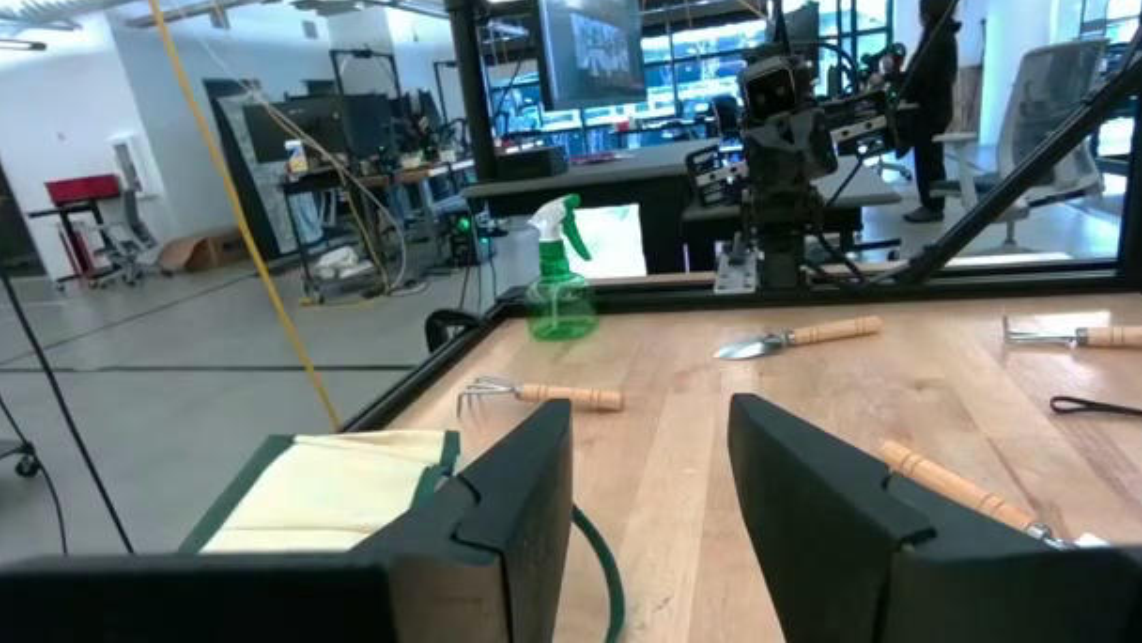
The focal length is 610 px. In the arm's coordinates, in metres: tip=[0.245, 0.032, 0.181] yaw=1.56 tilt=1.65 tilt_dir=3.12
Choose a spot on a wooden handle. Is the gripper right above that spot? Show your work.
Wooden handle: at (590, 399)
Where the gripper would land: below the image
Error right in the image ~ -0.030 m
Error up in the image ~ 0.392 m
Image right, in the arm's axes = (cos(yaw), sin(yaw)) = (cos(1.56), sin(1.56)) = (0.011, 1.000)
Image up, in the arm's axes = (-sin(yaw), cos(yaw)) = (-1.000, 0.011)
Move = error right * image right + error up * image up = -0.030 * (0.011, 1.000) + 0.392 * (-1.000, 0.011) = (-0.392, -0.026) m
New position = tip + move = (0.245, 0.032) + (-0.392, -0.026) = (-0.147, 0.006) m
Distance to move = sqrt((-0.392)**2 + (-0.026)**2) = 0.393 m
Lined up (within 0.02 m)? 0.393 >= 0.02, so no
